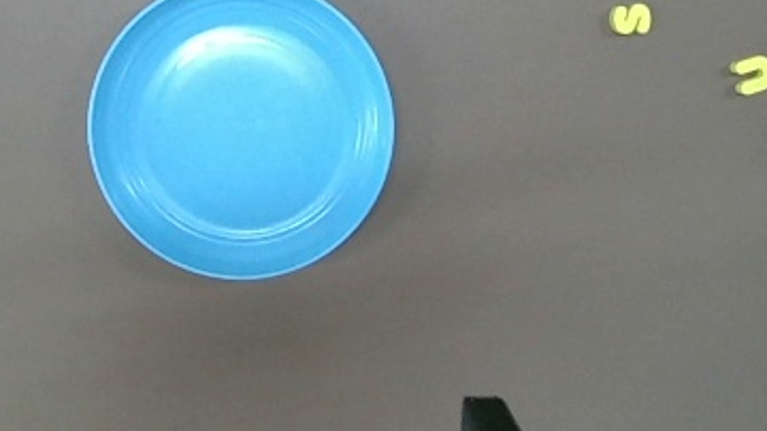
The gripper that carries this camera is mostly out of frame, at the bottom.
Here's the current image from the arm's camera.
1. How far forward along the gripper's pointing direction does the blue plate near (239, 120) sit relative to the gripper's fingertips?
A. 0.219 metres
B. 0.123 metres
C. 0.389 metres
C. 0.389 metres
